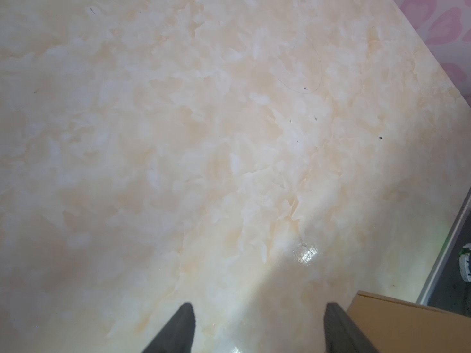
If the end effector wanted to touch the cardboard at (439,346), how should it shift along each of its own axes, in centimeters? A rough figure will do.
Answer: 13 cm to the right; 7 cm down; 3 cm forward
